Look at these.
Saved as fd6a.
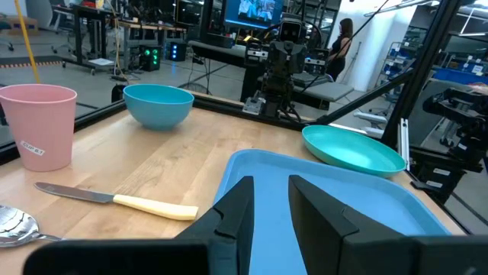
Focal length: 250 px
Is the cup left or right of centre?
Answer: Left
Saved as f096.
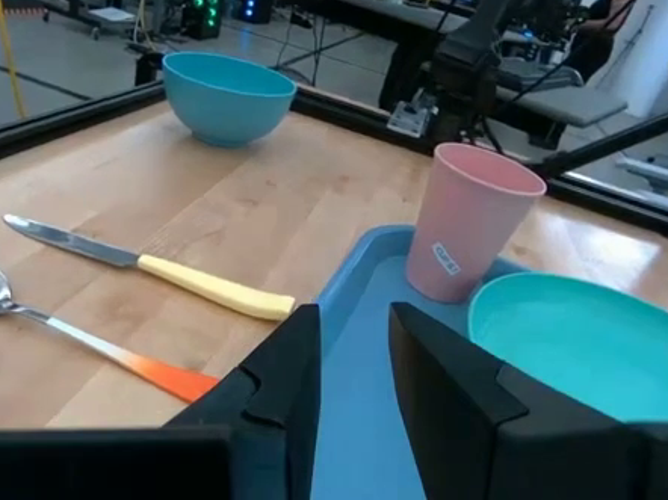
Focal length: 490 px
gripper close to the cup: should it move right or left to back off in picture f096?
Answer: Left
